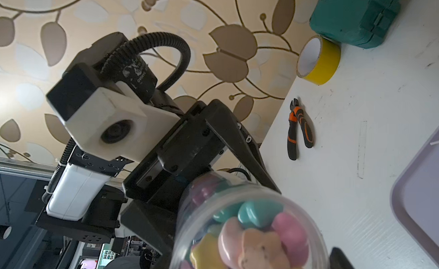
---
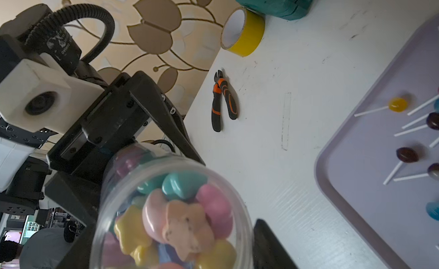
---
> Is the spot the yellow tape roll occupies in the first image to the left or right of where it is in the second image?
Right.
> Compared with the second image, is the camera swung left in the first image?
Yes.
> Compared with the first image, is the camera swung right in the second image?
Yes.
